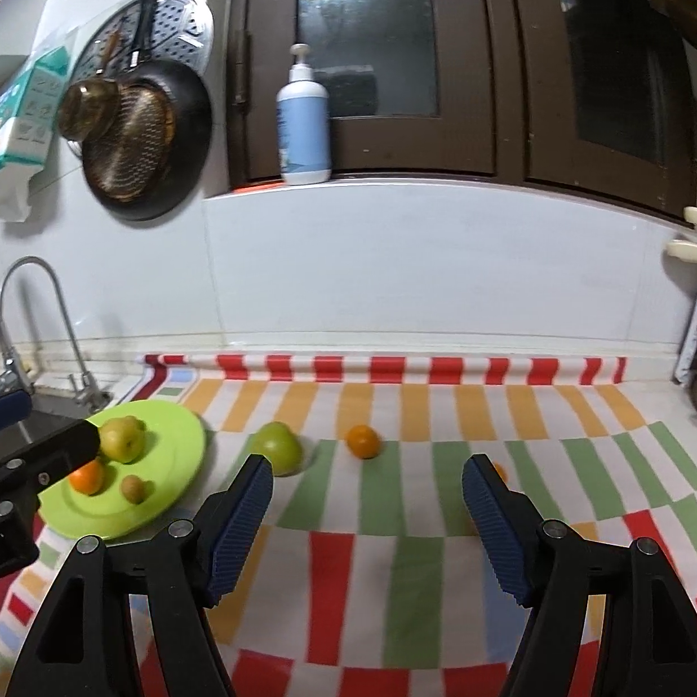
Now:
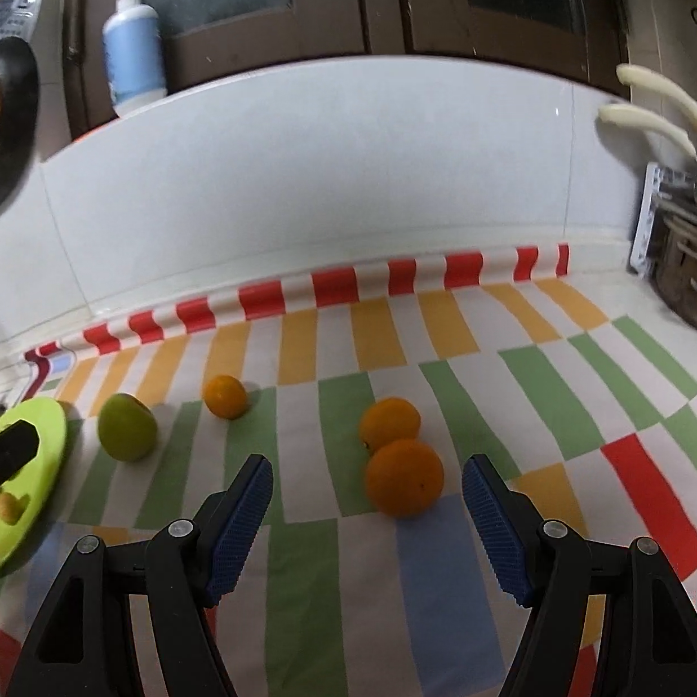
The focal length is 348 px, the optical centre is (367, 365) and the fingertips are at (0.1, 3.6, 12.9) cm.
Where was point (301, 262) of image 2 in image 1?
[422, 346]
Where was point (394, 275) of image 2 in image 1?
[492, 369]
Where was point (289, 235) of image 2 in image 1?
[416, 323]
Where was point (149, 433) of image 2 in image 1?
[297, 458]
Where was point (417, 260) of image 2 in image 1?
[510, 358]
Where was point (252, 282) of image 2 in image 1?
[382, 353]
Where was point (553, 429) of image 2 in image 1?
[591, 499]
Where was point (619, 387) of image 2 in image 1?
[643, 475]
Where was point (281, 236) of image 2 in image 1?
[410, 322]
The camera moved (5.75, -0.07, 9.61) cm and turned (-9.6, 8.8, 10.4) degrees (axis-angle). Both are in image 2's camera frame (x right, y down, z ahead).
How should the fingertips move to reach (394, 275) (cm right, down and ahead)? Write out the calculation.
Match in image 1: (492, 369)
Lens distortion: too large to triangulate
Depth by eye ≈ 33.9 cm
Right of the camera ≈ 2.7 cm
Down from the camera ≈ -9.0 cm
From the fingertips = (right, down, depth) - fingertips = (2.7, -9.0, 33.9) - (0.1, 3.6, 12.9) = (2.6, -12.6, 21.0) cm
Between the fingers? no
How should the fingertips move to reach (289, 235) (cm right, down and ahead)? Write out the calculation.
Match in image 1: (416, 323)
Lens distortion: too large to triangulate
Depth by eye ≈ 32.3 cm
Right of the camera ≈ -7.7 cm
Down from the camera ≈ -12.9 cm
From the fingertips = (right, down, depth) - fingertips = (-7.7, -12.9, 32.3) - (0.1, 3.6, 12.9) = (-7.8, -16.5, 19.4) cm
Between the fingers? no
